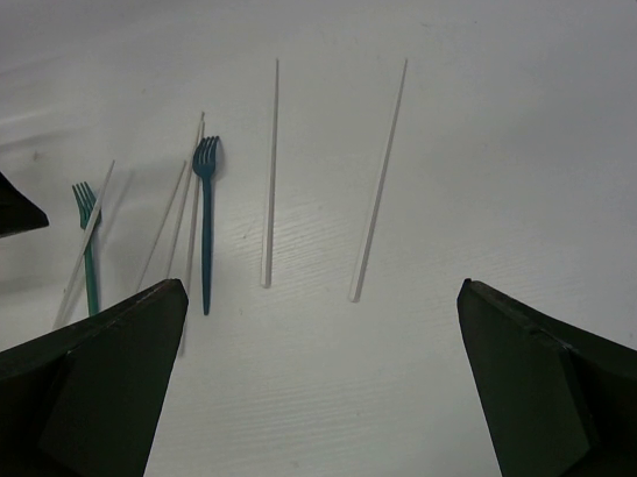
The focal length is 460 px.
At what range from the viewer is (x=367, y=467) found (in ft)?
1.160

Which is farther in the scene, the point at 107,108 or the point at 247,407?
the point at 107,108

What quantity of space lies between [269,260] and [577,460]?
344mm

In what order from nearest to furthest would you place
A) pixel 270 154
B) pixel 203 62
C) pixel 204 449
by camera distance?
pixel 204 449
pixel 270 154
pixel 203 62

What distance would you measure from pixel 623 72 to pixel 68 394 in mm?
455

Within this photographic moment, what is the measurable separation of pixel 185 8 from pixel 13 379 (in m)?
0.529

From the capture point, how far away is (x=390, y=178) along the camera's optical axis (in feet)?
1.323

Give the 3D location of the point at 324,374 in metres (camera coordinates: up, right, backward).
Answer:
(-0.111, 0.005, -0.378)

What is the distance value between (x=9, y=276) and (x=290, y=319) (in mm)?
308

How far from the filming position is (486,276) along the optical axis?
0.366 meters

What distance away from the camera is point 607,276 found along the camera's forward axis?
346 mm

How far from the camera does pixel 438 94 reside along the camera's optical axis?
0.412 meters

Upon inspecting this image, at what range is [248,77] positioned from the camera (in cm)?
46.4

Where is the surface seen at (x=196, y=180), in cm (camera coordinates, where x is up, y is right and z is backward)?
(5.6, -11.9, -44.6)

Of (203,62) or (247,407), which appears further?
(203,62)

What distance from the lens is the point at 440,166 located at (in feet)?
1.298

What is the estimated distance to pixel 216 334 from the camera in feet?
1.334

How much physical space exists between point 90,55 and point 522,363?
0.575 meters

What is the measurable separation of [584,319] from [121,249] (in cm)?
41.0

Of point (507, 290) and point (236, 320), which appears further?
point (236, 320)

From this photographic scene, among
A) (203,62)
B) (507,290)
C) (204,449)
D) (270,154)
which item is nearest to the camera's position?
(507,290)

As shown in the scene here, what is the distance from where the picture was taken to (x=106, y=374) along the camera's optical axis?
0.098 meters

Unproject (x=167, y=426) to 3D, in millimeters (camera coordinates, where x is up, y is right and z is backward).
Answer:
(-162, -130, -397)
